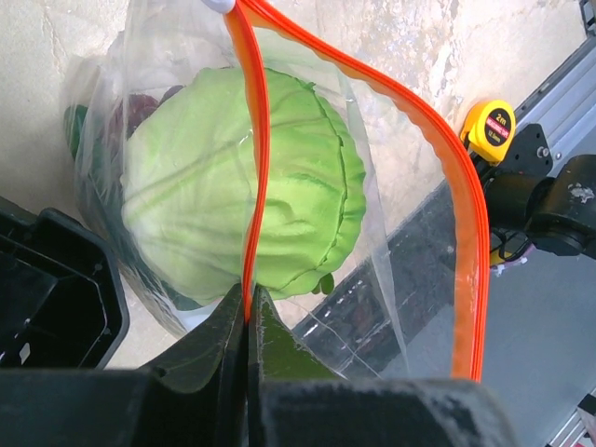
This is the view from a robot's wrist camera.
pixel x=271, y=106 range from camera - 13cm
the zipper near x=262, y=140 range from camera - 12cm
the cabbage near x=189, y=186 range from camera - 13cm
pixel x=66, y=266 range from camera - 20cm
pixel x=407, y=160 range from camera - 42cm
